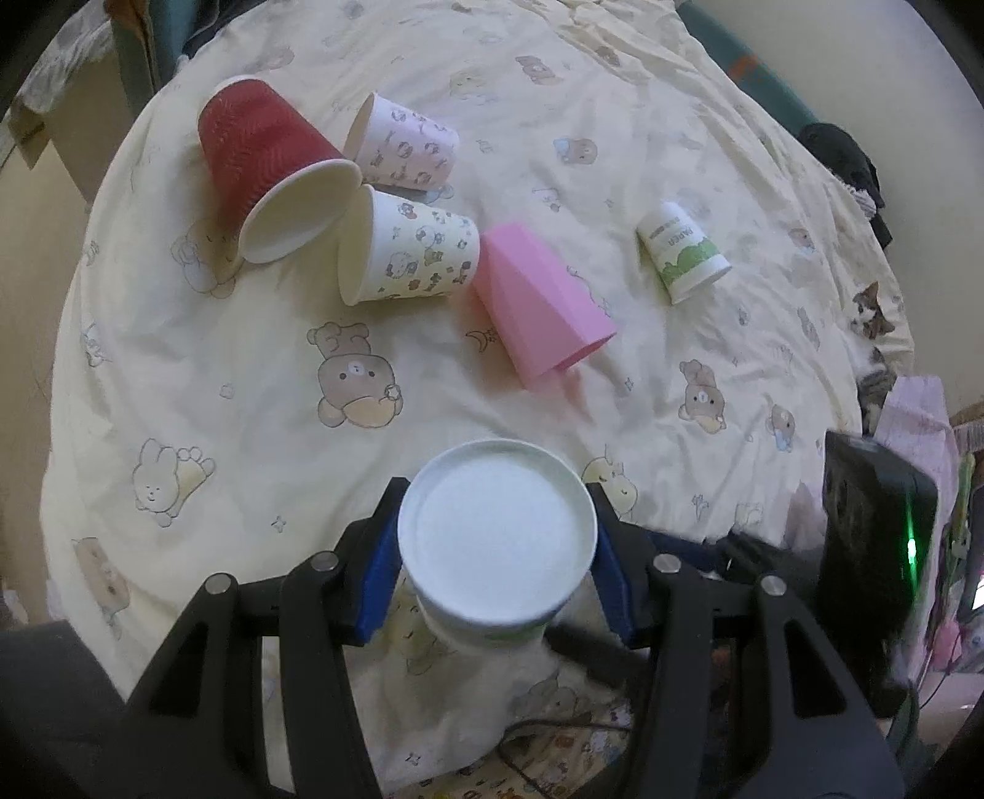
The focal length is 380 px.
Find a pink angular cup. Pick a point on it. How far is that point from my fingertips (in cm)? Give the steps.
Where the fingertips would meet: pixel (493, 493), depth ≈ 13.1 cm
Pink angular cup: pixel (548, 322), depth ≈ 20.9 cm
Forward = object depth − fingertip depth = 20.9 − 13.1 = 7.8 cm
Right of the fingertips ≈ 3.1 cm
Down from the fingertips ≈ -7.5 cm
Straight-line distance = √(forward² + right² + down²) = √(7.8² + 3.1² + (-7.5)²) = 11.3 cm
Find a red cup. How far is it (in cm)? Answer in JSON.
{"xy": [281, 181], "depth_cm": 14.6}
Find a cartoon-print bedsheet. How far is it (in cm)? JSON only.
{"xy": [230, 417], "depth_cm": 17.8}
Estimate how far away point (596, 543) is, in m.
0.10
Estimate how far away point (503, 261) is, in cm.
21.7
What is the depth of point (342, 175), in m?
0.18
